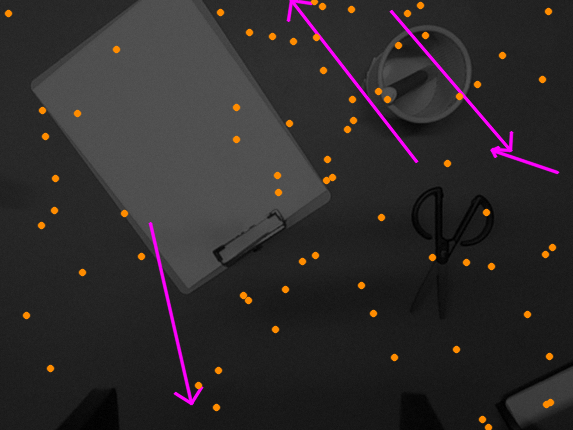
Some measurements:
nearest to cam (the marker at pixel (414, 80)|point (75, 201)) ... The marker at pixel (414, 80).
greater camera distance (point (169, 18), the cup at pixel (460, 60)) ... Point (169, 18).
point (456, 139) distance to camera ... 56.2 cm.
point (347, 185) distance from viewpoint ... 57.5 cm.
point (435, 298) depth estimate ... 59.3 cm.
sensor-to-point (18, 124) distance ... 57.6 cm.
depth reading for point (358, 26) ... 54.7 cm.
